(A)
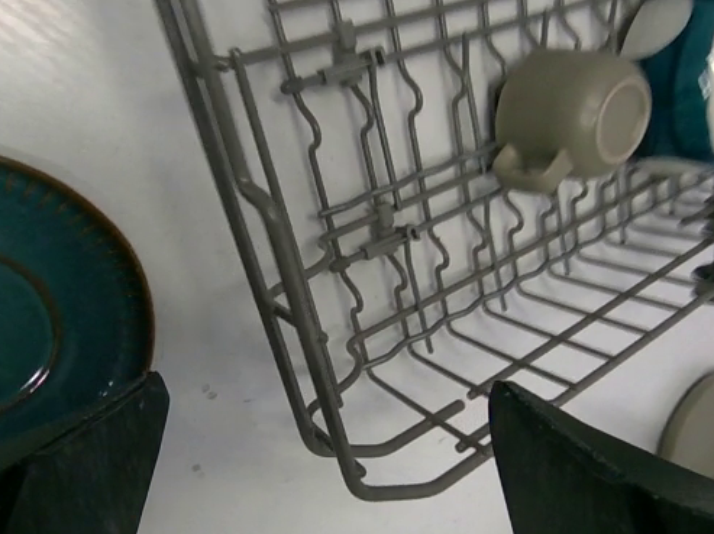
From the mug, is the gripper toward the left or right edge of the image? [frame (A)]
left
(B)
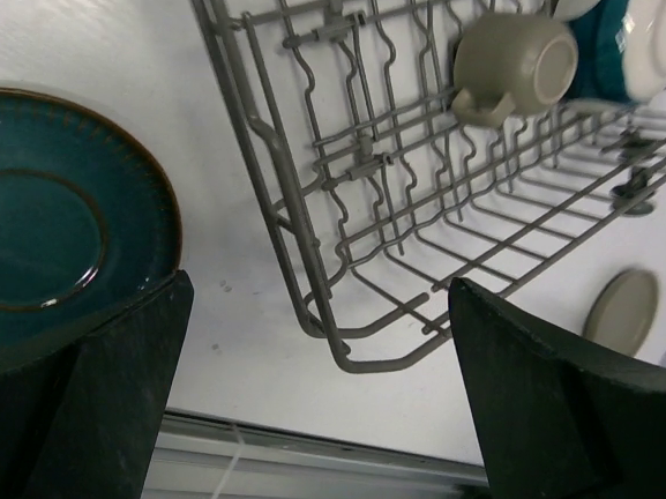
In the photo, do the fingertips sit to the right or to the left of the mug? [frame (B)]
left
